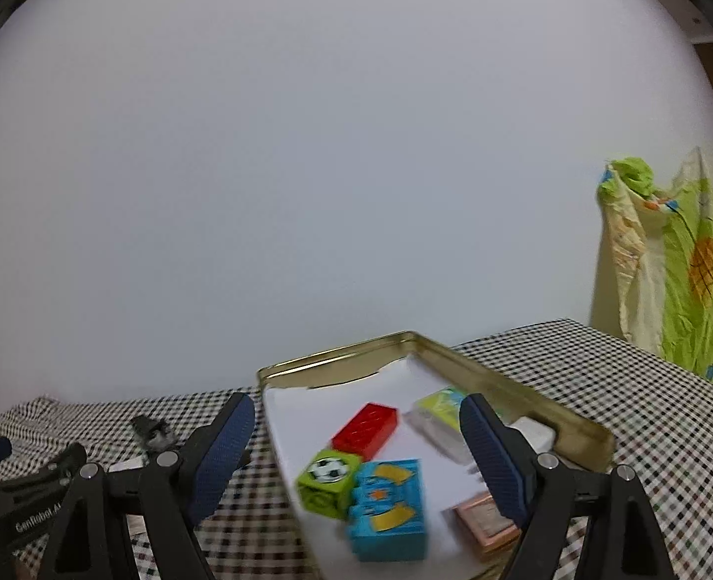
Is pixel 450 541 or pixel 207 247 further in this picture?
pixel 207 247

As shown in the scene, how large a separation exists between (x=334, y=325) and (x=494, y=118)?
0.384 meters

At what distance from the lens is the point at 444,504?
0.159 meters

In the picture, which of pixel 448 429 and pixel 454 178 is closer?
pixel 448 429

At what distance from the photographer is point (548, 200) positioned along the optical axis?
0.414m

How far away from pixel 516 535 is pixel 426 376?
22.2 centimetres

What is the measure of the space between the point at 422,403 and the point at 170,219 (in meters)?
0.364

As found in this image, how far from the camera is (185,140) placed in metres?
0.317

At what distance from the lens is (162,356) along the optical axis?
0.355 m

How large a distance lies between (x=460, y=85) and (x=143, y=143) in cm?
44.8

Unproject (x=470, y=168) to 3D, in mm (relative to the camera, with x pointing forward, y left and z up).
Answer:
(382, -158, 173)

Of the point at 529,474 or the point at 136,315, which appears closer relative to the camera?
the point at 529,474

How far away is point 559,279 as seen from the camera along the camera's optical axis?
44.8cm

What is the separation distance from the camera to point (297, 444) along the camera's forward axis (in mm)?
239

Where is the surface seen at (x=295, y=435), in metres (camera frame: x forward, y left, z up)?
(0.251, 0.056, -0.132)

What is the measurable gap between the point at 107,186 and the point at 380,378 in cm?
45.9

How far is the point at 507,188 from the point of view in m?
0.397

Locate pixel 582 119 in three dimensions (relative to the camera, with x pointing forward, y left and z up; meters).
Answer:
(0.393, -0.426, 0.335)

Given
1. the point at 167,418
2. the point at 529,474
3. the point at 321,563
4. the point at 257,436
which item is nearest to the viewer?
the point at 529,474

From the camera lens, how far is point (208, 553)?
0.416ft

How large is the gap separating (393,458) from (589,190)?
1.851 feet

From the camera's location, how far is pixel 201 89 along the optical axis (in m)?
0.300

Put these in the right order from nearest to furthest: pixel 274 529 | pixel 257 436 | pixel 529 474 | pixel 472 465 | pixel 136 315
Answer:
1. pixel 529 474
2. pixel 274 529
3. pixel 472 465
4. pixel 257 436
5. pixel 136 315
